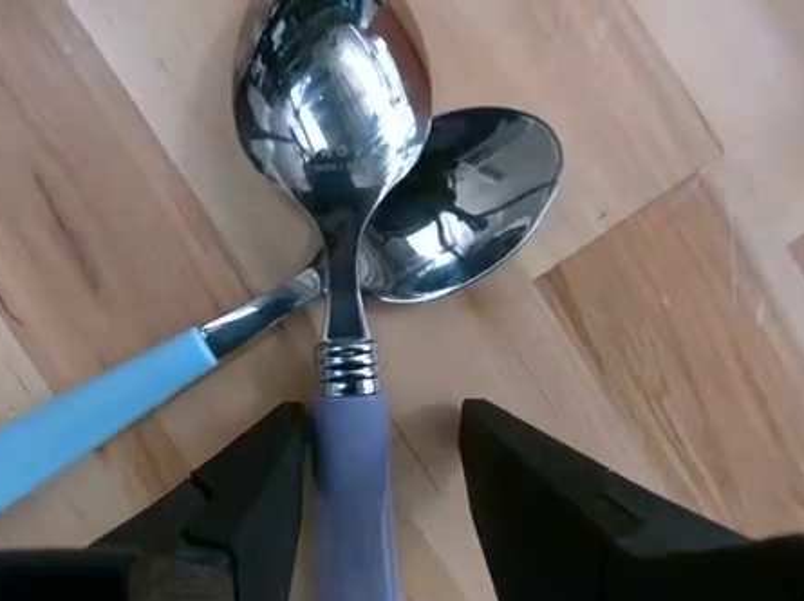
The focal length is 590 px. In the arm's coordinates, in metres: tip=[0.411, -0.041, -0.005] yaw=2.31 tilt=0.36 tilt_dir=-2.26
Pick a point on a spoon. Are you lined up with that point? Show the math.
Spoon: at (458, 217)
Going straight down, the gripper lands at: (387, 425)
Gap right in the picture ≈ 0.012 m
Gap up in the picture ≈ 0.037 m
Picture right, in the arm's axes = (cos(yaw), sin(yaw)) = (cos(2.31), sin(2.31)) = (-0.674, 0.739)
Picture up, in the arm's axes = (-sin(yaw), cos(yaw)) = (-0.739, -0.674)
Move = gap right × picture right + gap up × picture up = 0.012 × (-0.674, 0.739) + 0.037 × (-0.739, -0.674) = (-0.035, -0.016) m
Goal = tip + move = (0.411, -0.041) + (-0.035, -0.016) = (0.376, -0.057) m
Length of the move = √((-0.035)² + (-0.016)²) = 0.038 m
Lined up (within 0.02 m)? 0.038 ≥ 0.02, so no
